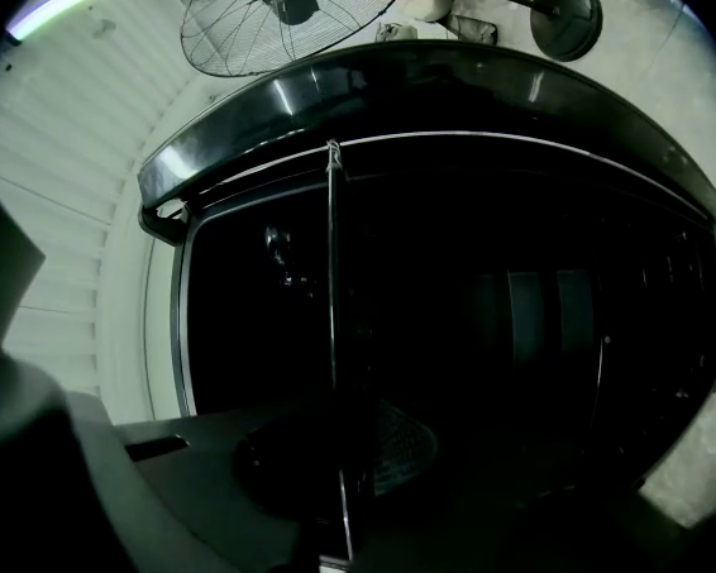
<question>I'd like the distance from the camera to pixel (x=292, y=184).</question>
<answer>Close to 0.120 meters.</answer>
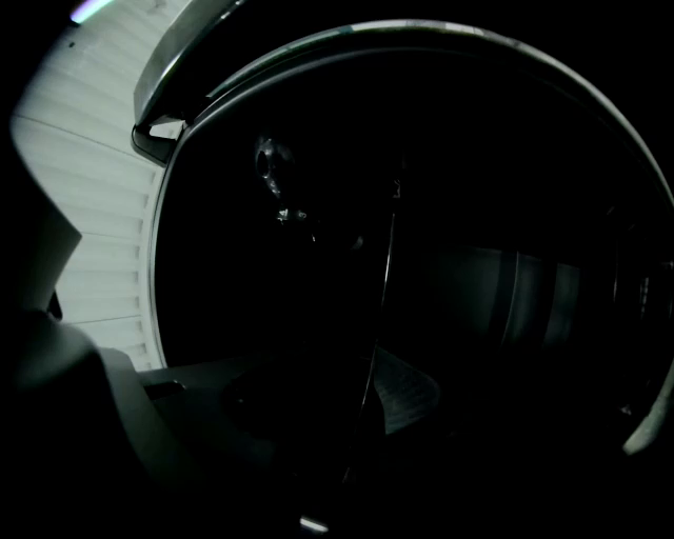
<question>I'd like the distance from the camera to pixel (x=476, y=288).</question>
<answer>Close to 0.263 meters.</answer>
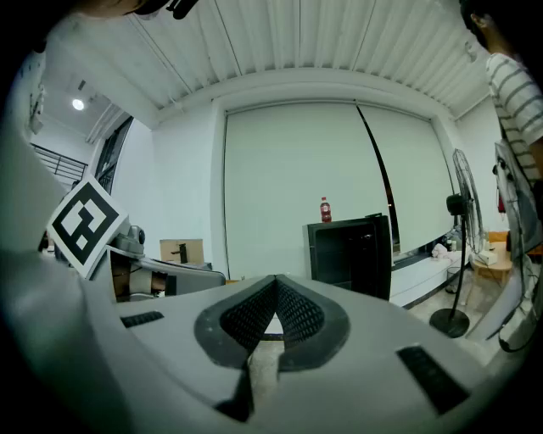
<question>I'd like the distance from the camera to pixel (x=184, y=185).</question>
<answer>Close to 1.149 meters.</answer>
